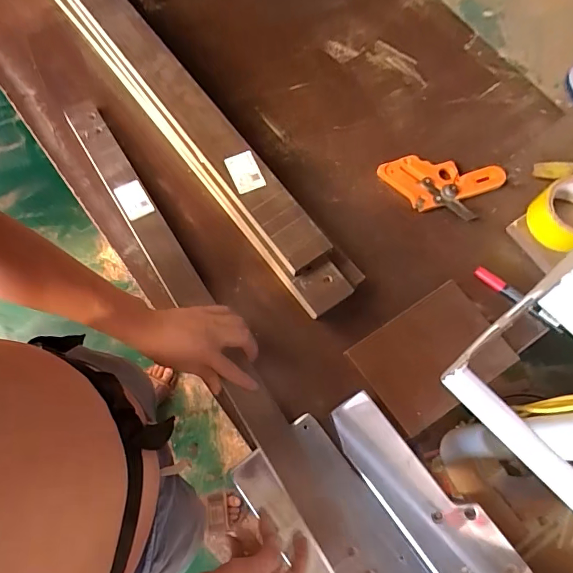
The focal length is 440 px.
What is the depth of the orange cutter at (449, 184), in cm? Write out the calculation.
Edges: (376, 169), (505, 184)
Real span across the view: about 20.1 cm
Apparent span = sqrt((505 - 376)^2 + (184 - 169)^2) = 130 px
Distance from the camera = focal length * real span / apparent span = 440 * 20.1 / 130 = 68.0 cm
